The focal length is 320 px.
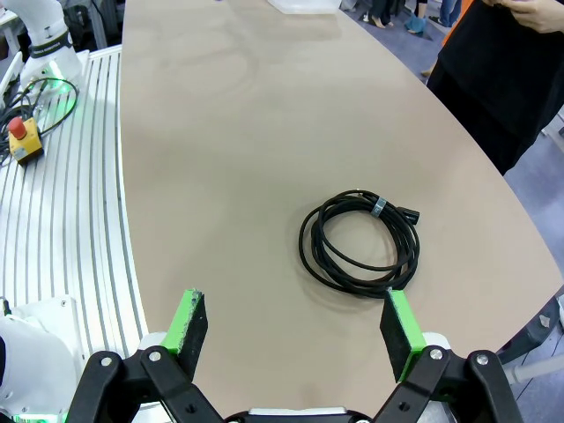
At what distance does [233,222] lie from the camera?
1.222 feet

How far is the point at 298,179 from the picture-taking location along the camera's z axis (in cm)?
41.7

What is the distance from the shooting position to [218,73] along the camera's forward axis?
1.738 ft

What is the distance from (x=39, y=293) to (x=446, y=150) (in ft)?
2.44

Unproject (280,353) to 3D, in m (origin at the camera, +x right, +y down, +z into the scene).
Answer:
(-0.003, 0.135, 0.299)

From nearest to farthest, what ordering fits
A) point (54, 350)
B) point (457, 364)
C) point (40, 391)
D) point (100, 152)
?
point (457, 364)
point (40, 391)
point (54, 350)
point (100, 152)

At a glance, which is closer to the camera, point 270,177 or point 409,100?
point 270,177

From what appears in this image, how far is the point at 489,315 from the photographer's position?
0.34m

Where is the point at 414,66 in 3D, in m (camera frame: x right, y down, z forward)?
(1.177, -1.372, 2.474)

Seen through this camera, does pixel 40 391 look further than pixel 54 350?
No

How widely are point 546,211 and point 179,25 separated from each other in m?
2.43

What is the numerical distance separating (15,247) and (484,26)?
1.10m

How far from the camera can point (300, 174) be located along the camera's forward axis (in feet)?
1.38

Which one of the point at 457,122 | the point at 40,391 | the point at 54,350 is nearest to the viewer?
the point at 40,391

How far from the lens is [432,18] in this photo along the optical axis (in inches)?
128.85

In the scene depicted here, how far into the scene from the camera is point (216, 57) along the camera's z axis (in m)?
0.56

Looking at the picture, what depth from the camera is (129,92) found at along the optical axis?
0.48 meters

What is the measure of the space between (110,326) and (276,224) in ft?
1.00

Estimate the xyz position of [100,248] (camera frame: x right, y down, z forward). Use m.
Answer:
(-0.314, 0.051, 0.483)

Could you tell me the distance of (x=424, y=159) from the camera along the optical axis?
18.48 inches

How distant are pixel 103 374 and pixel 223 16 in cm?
81.7

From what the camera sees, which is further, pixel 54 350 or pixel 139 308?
pixel 139 308

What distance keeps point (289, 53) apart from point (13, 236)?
0.67 m
